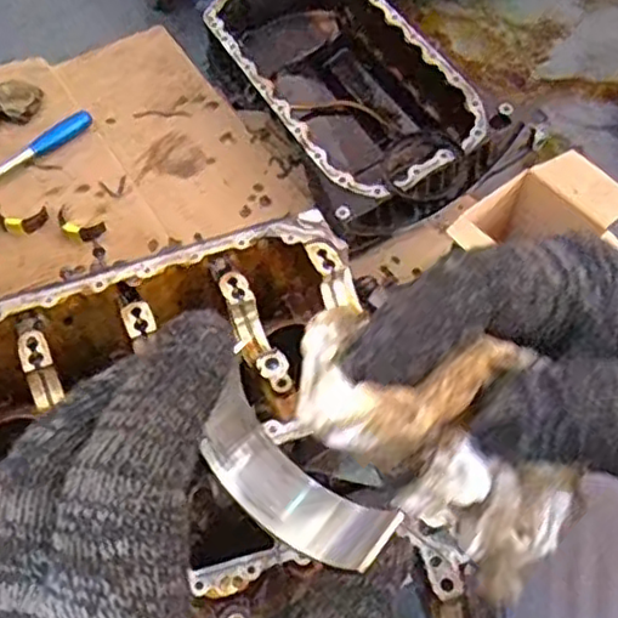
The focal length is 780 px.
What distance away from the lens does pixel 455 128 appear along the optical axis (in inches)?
45.05

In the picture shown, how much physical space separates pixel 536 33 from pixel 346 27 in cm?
44.0

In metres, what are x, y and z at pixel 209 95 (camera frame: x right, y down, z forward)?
(-0.158, -0.339, 1.218)

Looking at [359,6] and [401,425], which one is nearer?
[401,425]

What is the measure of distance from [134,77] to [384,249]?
539mm

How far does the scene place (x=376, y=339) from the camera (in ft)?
0.685

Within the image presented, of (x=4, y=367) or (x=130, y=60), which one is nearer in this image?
(x=4, y=367)

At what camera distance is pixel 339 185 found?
0.993 metres

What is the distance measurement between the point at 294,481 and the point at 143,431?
0.232 feet

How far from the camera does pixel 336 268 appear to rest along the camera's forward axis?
0.757 metres

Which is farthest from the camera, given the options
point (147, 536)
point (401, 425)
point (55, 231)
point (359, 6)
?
point (359, 6)

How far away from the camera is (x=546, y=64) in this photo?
1.424 m

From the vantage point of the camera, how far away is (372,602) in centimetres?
19.4

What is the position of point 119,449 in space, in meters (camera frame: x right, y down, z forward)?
(-0.040, 0.030, 0.165)

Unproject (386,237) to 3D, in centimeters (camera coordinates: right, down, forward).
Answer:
(10.5, -9.7, 104.7)

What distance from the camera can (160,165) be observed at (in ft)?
3.865

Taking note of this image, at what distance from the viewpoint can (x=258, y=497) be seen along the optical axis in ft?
0.721

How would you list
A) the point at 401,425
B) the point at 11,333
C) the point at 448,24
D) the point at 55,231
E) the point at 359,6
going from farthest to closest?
the point at 448,24 > the point at 359,6 > the point at 55,231 > the point at 11,333 > the point at 401,425

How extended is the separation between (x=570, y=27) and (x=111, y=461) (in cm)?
149.4

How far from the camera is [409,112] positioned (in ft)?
3.905

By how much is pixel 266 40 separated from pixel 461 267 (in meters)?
1.164

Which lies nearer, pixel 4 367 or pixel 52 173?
pixel 4 367

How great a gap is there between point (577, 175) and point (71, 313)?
568 mm
